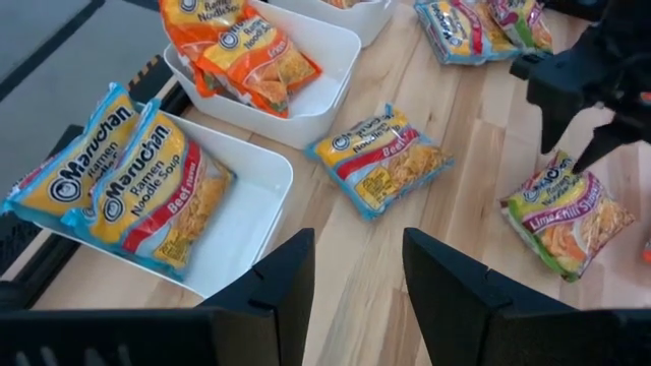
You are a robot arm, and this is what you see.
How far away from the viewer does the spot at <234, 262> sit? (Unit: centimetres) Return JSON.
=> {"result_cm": 34.3}
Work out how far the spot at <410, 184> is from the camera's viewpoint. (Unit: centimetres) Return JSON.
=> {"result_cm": 36.6}
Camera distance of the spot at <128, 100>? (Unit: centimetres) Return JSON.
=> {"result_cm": 30.4}
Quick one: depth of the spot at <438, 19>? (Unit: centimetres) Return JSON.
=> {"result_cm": 49.5}
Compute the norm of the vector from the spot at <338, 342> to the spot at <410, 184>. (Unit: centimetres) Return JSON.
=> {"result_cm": 18.0}
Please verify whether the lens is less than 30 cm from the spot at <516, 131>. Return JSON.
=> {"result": false}
